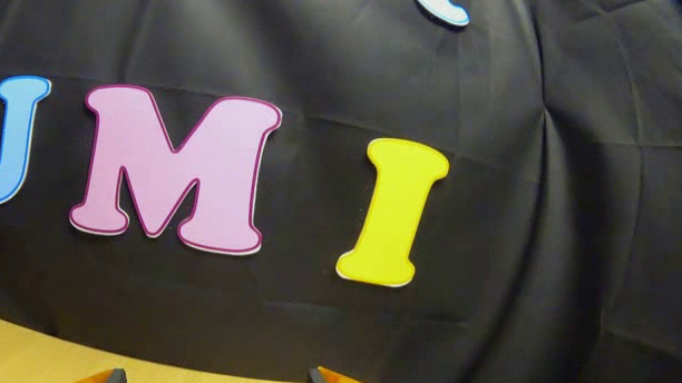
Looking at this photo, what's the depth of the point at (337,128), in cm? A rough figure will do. approx. 65 cm
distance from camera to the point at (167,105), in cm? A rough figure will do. approx. 56 cm
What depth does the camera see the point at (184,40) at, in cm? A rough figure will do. approx. 56 cm
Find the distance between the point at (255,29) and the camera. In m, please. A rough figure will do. approx. 0.60 m
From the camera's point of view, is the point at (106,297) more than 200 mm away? yes
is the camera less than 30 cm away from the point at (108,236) no
